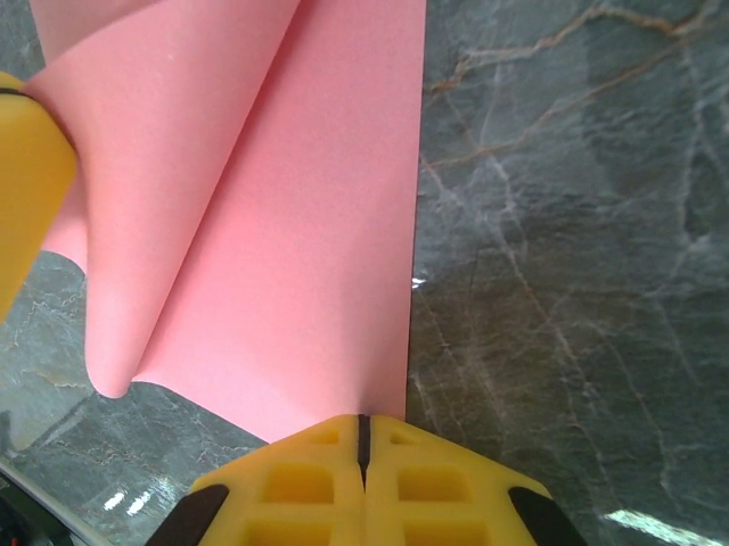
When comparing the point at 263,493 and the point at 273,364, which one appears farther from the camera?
the point at 273,364

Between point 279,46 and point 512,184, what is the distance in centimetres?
4.2

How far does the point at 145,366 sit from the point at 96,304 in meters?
0.029

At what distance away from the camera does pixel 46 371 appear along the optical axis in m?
0.194

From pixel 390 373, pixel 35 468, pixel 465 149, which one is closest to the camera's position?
pixel 465 149

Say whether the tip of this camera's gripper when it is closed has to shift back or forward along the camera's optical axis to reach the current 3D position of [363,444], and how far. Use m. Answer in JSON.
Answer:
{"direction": "back", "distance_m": 0.017}

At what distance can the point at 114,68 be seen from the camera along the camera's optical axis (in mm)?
68

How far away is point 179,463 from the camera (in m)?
0.153

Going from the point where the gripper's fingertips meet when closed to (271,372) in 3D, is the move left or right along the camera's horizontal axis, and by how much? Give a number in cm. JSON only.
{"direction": "left", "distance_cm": 2.3}

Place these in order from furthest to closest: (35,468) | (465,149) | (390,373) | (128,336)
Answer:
(35,468) → (128,336) → (390,373) → (465,149)

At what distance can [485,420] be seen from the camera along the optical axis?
77 mm

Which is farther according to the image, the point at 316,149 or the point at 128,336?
the point at 128,336

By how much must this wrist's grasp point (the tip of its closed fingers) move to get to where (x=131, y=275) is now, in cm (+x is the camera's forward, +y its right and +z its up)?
(0.4, -5.3, 3.4)

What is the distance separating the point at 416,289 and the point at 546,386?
0.082 ft

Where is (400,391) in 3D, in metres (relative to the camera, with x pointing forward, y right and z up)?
(0.085, 0.006, -0.023)

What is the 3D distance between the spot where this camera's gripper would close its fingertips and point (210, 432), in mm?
63

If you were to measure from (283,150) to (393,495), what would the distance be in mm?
57

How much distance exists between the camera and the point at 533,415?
0.071 metres

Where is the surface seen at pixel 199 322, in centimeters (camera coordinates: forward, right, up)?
(10.7, -4.1, -1.3)

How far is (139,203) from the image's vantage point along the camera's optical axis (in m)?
0.083

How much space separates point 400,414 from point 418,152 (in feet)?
0.165

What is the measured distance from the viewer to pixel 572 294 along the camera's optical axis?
2.40 inches

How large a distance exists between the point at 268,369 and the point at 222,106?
5.8 centimetres

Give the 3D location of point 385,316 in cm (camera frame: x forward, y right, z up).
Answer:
(7.9, 0.3, -0.8)

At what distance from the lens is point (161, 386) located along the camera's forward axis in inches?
5.47

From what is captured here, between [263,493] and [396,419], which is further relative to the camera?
[396,419]

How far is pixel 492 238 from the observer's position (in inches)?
2.53
